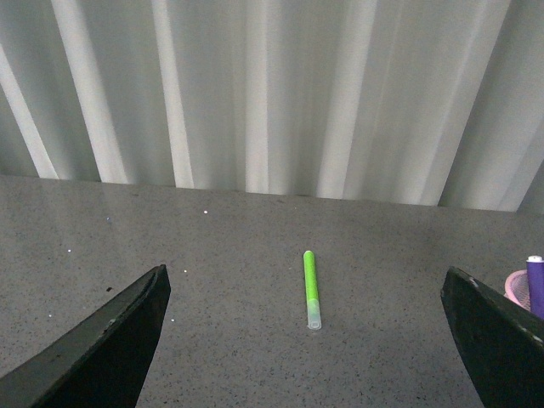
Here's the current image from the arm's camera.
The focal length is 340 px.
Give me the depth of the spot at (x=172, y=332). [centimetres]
~39.8cm.

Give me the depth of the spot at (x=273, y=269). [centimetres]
~49.8cm.

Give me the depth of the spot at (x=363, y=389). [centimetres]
~34.8cm.

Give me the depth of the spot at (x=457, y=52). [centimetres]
~52.4cm.

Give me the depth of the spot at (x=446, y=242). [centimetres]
~57.6cm.

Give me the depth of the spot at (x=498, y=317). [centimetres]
~7.7cm.

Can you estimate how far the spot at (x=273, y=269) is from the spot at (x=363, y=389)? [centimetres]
~20.1cm.

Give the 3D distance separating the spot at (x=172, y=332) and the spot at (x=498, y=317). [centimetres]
~38.2cm.

